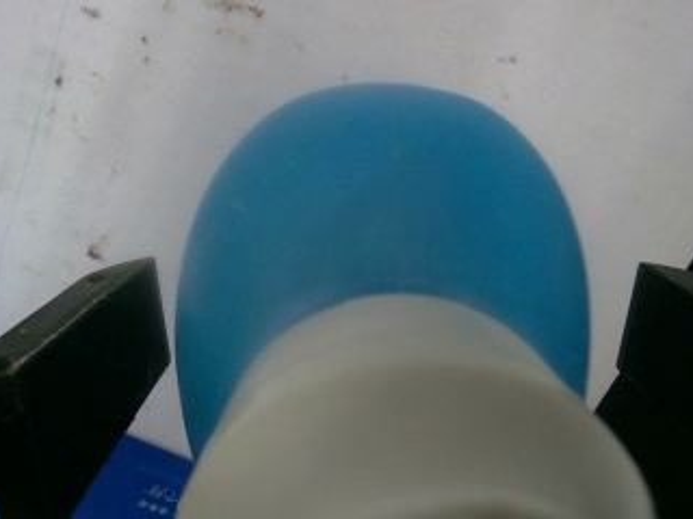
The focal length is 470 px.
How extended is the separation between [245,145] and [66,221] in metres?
0.093

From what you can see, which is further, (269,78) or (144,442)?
(144,442)

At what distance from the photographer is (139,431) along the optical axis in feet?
0.781

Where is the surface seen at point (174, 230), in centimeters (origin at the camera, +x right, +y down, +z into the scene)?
(-7.8, -1.3, 21.3)

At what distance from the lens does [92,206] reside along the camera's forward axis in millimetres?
211

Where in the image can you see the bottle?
(384, 247)

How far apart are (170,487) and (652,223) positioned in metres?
0.257

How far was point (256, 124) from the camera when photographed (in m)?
0.200

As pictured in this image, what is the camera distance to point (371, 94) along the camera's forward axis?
0.641 ft

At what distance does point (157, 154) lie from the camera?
0.205 metres

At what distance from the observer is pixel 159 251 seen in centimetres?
21.6

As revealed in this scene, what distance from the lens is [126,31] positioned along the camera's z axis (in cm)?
19.3

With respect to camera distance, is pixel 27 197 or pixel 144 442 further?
pixel 144 442

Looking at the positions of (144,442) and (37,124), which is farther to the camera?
(144,442)

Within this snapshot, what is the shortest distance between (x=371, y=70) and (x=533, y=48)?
68 mm

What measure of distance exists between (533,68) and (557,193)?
0.179ft

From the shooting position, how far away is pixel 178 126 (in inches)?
7.97

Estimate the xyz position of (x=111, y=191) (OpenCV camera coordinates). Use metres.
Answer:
(-0.105, -0.031, 0.209)
